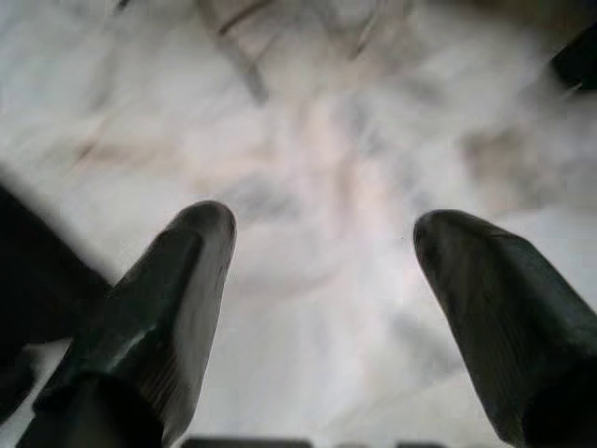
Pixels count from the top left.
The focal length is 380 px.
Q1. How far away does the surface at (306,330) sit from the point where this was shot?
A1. 819mm.

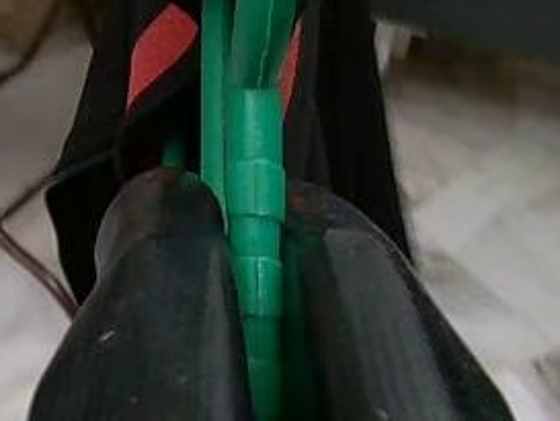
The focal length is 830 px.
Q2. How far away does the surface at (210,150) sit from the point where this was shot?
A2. 89mm.

